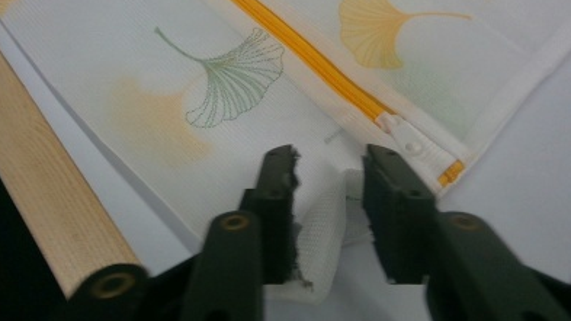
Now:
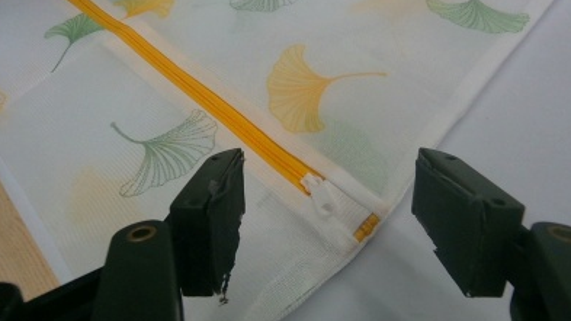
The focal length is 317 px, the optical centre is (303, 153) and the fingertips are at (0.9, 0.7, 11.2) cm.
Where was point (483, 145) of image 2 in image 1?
[569, 108]
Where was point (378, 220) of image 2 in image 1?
[463, 167]
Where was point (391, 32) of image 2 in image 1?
out of view
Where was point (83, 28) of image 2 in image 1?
out of view
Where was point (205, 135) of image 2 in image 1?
[271, 57]
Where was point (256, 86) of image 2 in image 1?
[325, 11]
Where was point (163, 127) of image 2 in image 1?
[220, 42]
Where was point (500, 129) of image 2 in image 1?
out of view
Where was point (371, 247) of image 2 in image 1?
[454, 194]
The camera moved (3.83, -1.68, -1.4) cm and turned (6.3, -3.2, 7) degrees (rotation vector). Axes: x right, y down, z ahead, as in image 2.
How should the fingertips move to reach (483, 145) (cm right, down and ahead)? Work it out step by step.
Match in image 1: (569, 108)
Lens distortion: small
Without the rotation = (569, 108) rotated by (-6.3, 3.2, -7) degrees = (590, 108)
Shift in x = 590 - 483 = 107 px
Pixels from centre = 590 - 303 = 287 px
Depth = (focal length * move right - pixels from centre * move ahead) / shift = (317 * 3.83 - 287 * (-1.4)) / 107 = (1214.11 - (-401.8)) / 107 = 1615.91 / 107 = 15.1 cm
Right of the camera = (x - centre x) * depth / focal length = (483 - 303) * 15.1 / 317 = 8.6 cm
Down from the camera = (y - centre y) * depth / focal length = (145 - 153) * 15.1 / 317 = -0.4 cm
From the fingertips = (right, down, depth) - fingertips = (8.6, -0.4, 15.1) - (0.9, 0.7, 11.2) = (7.7, -1.1, 3.9) cm
Between the fingers? no
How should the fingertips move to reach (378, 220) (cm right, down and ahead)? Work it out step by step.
Match in image 1: (463, 167)
Lens distortion: small
Without the rotation = (463, 167) rotated by (-6.3, 3.2, -7) degrees = (490, 182)
Shift in x = 490 - 378 = 112 px
Pixels from centre = 490 - 303 = 187 px
Depth = (focal length * move right - pixels from centre * move ahead) / shift = (317 * 3.83 - 187 * (-1.4)) / 112 = (1214.11 - (-261.8)) / 112 = 1475.91 / 112 = 13.2 cm
Right of the camera = (x - centre x) * depth / focal length = (378 - 303) * 13.2 / 317 = 3.1 cm
Down from the camera = (y - centre y) * depth / focal length = (220 - 153) * 13.2 / 317 = 2.8 cm
From the fingertips = (right, down, depth) - fingertips = (3.1, 2.8, 13.2) - (0.9, 0.7, 11.2) = (2.2, 2.1, 2.0) cm
Between the fingers? no
